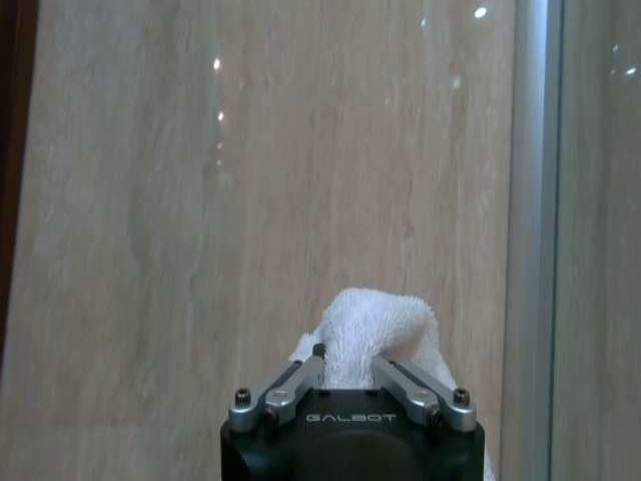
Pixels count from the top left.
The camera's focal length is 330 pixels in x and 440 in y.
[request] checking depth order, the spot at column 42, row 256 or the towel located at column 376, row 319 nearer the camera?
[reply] The towel located at column 376, row 319
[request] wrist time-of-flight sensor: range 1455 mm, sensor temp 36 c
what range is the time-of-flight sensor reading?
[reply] 1455 mm
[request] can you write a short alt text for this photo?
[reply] a robot gripper holds a white cloth in front of a beige, streaked surface with a metal strip on the right.
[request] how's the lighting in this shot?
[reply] a bit dim, with small bright reflections
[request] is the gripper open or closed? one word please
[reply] closed
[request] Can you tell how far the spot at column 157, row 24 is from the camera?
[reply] About 30.1 cm
